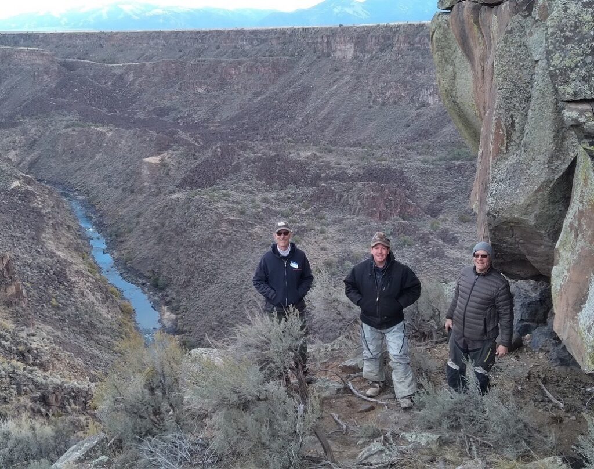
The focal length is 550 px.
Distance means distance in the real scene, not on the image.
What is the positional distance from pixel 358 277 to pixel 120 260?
22.3 metres

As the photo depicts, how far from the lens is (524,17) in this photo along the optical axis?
4.36 metres

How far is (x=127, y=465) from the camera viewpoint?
199 inches

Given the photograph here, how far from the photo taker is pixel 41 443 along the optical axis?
6.74m

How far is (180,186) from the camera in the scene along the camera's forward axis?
95.1 feet

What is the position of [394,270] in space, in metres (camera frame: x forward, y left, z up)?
(4.94, -0.88, -0.33)

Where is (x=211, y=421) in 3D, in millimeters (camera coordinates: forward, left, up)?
(4785, 746, -1632)

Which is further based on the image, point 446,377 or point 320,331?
point 320,331

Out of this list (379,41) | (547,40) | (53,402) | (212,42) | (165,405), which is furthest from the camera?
(212,42)

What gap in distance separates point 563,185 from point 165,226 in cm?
2324

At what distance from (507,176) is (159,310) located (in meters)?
18.0

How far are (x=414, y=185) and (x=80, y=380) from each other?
1962 cm

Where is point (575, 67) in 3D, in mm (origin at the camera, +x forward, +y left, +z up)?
(3566, -1812, 1084)

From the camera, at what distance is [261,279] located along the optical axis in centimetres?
554

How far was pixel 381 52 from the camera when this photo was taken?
46.7 meters

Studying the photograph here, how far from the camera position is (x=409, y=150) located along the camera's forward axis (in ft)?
113

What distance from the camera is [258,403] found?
4.75 meters

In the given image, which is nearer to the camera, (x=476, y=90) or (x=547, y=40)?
(x=547, y=40)

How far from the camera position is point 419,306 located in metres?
7.38

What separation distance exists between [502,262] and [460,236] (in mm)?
16973

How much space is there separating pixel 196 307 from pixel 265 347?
14.7 m

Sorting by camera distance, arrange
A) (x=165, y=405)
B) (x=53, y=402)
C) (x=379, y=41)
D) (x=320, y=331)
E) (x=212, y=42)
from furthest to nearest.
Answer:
1. (x=212, y=42)
2. (x=379, y=41)
3. (x=320, y=331)
4. (x=53, y=402)
5. (x=165, y=405)
